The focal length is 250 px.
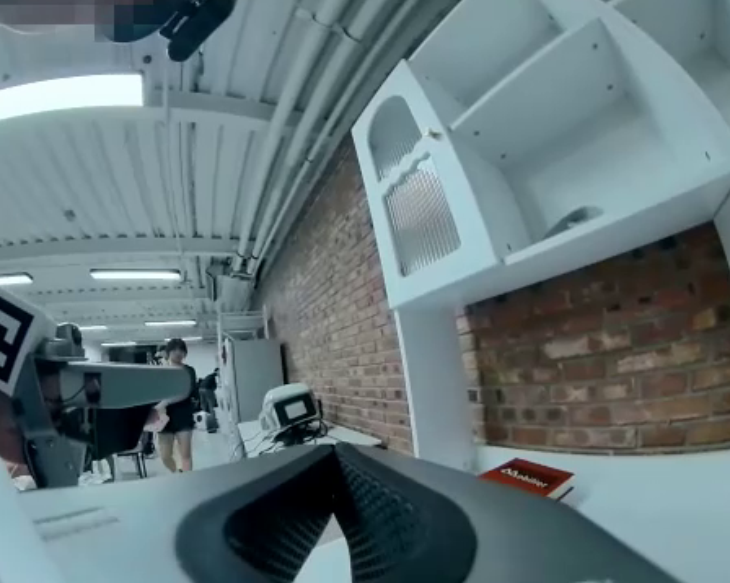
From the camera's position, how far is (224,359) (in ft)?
7.917

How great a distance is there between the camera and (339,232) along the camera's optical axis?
1.518m

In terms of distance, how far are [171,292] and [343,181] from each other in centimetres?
406.2

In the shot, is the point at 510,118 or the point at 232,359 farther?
the point at 232,359

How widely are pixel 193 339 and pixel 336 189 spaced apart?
15.074ft

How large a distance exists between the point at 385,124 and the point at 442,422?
85.7 centimetres

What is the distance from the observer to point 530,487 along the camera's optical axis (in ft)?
1.142

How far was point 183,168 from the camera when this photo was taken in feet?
5.664

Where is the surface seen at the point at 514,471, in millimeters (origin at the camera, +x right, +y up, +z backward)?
(343, -384, -425)

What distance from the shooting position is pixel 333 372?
1558 mm

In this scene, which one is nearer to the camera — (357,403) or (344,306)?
(357,403)

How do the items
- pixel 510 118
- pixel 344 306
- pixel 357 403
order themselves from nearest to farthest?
pixel 510 118 < pixel 357 403 < pixel 344 306

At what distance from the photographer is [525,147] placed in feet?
1.742

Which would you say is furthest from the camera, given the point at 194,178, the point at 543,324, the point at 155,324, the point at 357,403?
the point at 155,324

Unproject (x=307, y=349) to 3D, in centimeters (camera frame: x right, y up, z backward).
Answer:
(-47.3, -47.3, -194.5)

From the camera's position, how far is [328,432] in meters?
1.279

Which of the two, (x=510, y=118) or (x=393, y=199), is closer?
(x=510, y=118)

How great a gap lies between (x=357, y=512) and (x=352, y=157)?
5.261 ft

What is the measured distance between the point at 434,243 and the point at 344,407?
123.1 centimetres

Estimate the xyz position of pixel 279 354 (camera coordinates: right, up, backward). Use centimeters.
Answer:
(-88.7, -64.7, -240.4)

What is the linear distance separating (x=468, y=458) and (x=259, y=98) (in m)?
2.220

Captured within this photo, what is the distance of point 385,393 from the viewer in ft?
3.636

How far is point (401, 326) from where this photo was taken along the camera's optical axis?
0.613 metres
